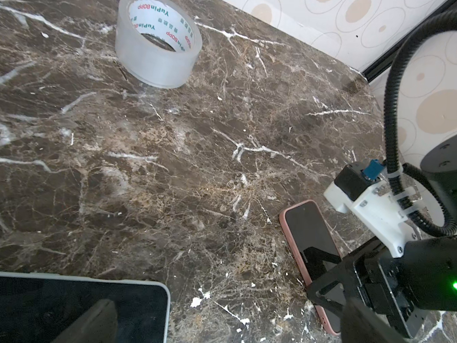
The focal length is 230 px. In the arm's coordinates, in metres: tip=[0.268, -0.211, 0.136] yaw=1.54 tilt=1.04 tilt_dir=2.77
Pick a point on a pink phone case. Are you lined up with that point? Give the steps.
Pink phone case: pixel (282, 215)
Where the gripper would land if lowered vertically: (150, 315)
Error right in the image ≈ 0.154 m
Error up in the image ≈ 0.108 m
Image right, in the arm's axes = (cos(yaw), sin(yaw)) = (cos(1.54), sin(1.54)) = (0.031, 1.000)
Image up, in the arm's axes = (-sin(yaw), cos(yaw)) = (-1.000, 0.031)
Move = error right × image right + error up × image up = 0.154 × (0.031, 1.000) + 0.108 × (-1.000, 0.031) = (-0.103, 0.157) m
New position = tip + move = (0.268, -0.211) + (-0.103, 0.157) = (0.165, -0.054) m
Distance to move = √((-0.103)² + 0.157²) = 0.188 m
Lined up (within 0.02 m)? 0.188 ≥ 0.02, so no
